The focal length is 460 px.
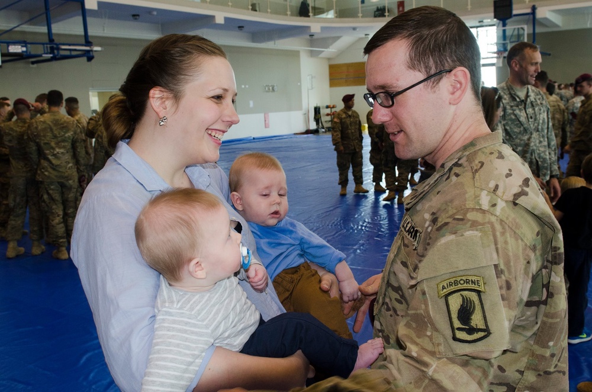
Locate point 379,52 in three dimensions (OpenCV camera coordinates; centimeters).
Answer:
(26, -44, 142)

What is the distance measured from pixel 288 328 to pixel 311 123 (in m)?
23.3

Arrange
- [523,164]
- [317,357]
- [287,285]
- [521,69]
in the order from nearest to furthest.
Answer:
[523,164], [317,357], [287,285], [521,69]

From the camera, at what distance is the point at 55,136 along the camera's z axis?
586cm

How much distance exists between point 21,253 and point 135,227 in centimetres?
575

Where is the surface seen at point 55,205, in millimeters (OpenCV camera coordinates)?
(-3104, 126, 5961)

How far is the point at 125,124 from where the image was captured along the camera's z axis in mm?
1664

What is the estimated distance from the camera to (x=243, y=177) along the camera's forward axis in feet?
7.37

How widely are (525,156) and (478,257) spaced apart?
4031 millimetres

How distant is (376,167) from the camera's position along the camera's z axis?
29.7ft

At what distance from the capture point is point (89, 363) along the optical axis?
11.2 feet

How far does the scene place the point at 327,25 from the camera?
63.0ft

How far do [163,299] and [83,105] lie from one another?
50.8 ft

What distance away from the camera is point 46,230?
6641 mm

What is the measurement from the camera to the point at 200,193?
1381 millimetres

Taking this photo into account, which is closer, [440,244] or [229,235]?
[440,244]

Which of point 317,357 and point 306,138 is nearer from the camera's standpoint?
point 317,357

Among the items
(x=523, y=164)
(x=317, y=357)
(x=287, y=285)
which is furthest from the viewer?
(x=287, y=285)

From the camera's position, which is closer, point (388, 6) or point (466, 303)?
point (466, 303)

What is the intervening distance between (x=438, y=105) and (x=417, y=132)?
10cm

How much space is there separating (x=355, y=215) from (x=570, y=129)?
671 centimetres

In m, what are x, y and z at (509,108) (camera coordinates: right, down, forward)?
(2.09, -0.85, 4.51)

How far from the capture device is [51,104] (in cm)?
607
